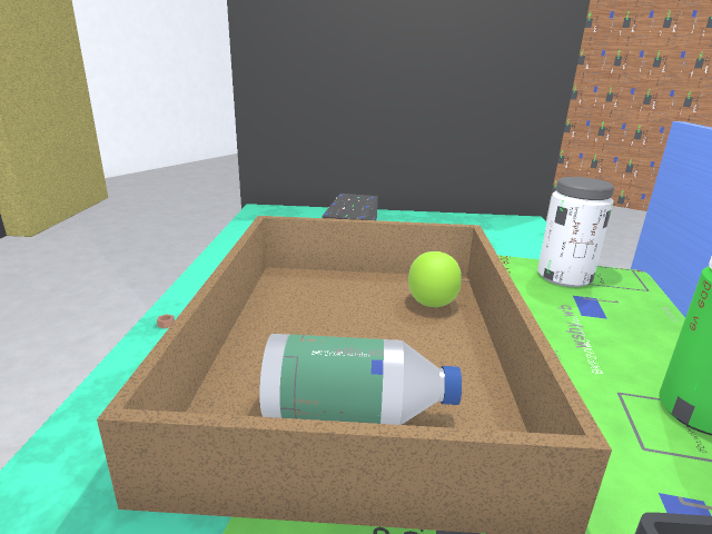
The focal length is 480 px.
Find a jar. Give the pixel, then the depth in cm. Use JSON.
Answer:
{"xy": [575, 230], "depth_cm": 60.9}

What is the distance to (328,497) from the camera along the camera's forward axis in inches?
11.73

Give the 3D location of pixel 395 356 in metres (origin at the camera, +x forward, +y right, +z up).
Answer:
(0.362, 0.030, -0.068)

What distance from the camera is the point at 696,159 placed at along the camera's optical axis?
31.44 inches

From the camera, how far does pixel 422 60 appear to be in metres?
0.84

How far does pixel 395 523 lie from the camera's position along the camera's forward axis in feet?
1.00

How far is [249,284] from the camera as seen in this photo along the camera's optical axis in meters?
0.58

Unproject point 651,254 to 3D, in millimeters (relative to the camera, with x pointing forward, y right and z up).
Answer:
(916, 568, 25)

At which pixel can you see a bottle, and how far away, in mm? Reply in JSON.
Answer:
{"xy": [352, 379], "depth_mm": 353}

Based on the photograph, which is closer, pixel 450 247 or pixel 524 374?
pixel 524 374

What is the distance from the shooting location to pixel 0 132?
7.339 ft

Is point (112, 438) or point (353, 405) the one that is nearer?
point (112, 438)

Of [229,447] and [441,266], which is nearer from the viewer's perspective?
[229,447]

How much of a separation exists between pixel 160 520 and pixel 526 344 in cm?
29.9

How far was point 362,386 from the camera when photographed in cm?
35.2

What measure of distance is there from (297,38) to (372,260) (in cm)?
44.9

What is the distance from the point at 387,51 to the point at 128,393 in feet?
2.40

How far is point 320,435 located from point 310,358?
0.09 m

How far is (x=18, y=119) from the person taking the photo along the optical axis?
2316 millimetres
